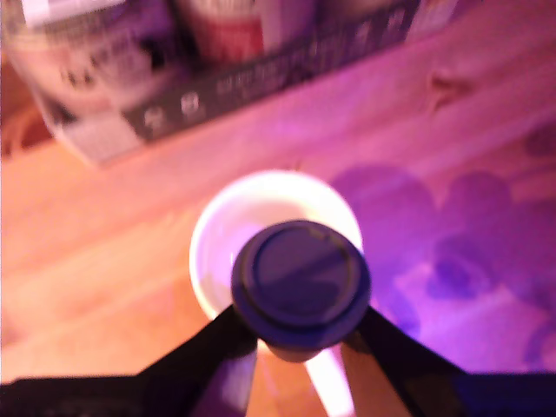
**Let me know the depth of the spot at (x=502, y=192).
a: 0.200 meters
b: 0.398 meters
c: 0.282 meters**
c

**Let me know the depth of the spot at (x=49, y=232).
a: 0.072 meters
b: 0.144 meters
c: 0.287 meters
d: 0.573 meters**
c

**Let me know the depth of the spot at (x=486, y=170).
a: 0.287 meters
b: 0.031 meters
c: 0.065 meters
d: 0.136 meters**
a

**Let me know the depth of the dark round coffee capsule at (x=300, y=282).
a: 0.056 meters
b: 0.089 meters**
b

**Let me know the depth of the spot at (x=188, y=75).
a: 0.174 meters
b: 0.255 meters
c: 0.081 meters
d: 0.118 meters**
b

